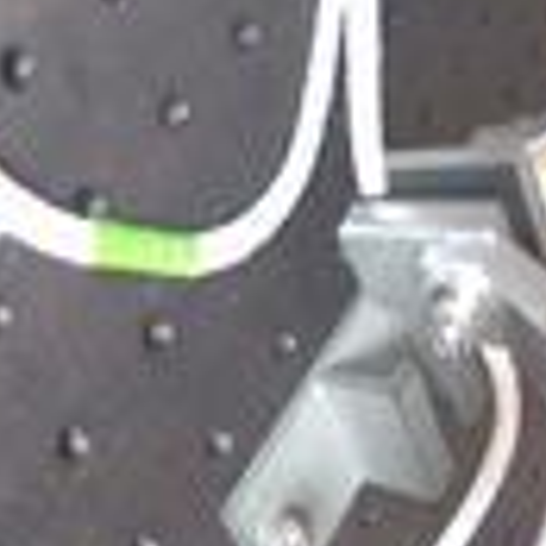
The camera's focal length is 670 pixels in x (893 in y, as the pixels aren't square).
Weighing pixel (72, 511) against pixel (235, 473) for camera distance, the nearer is pixel (72, 511).
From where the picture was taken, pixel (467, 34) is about 20.7 cm away.
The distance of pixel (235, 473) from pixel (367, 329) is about 4.6 cm.
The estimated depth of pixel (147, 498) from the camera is 13.5 cm.
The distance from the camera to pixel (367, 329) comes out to 17.2 cm.
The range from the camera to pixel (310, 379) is 16.4 cm.
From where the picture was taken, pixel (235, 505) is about 14.9 cm away.
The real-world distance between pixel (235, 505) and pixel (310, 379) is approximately 3.1 cm.
